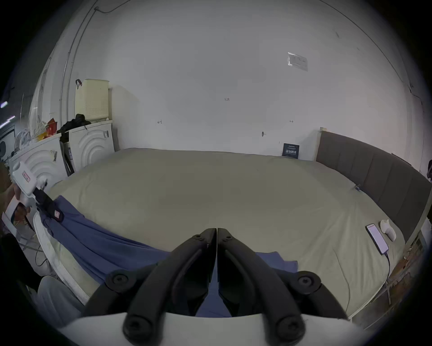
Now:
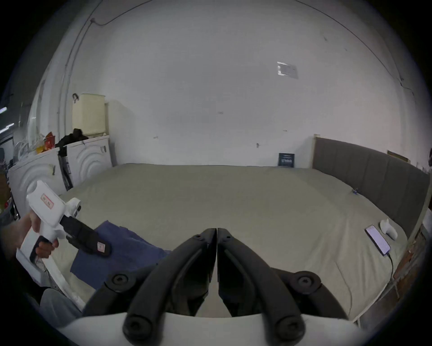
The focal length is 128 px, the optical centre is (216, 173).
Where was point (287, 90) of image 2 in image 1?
[295, 81]
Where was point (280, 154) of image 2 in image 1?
[285, 144]
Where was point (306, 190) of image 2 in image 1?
[309, 181]
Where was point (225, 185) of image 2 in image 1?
[228, 171]
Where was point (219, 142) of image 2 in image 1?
[223, 128]
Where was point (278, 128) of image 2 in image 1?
[284, 118]
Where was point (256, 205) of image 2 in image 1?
[259, 192]
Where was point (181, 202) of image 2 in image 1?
[184, 186]
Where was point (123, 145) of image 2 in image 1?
[126, 130]
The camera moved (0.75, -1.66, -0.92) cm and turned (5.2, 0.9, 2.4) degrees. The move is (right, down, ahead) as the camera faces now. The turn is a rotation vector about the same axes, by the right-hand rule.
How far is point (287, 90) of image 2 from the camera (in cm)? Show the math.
In image 1: (295, 81)
Lens distortion: too large to triangulate
Depth ≈ 91.9 cm
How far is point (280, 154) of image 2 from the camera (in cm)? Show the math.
In image 1: (285, 144)
Lens distortion: too large to triangulate
Depth ≈ 111.6 cm
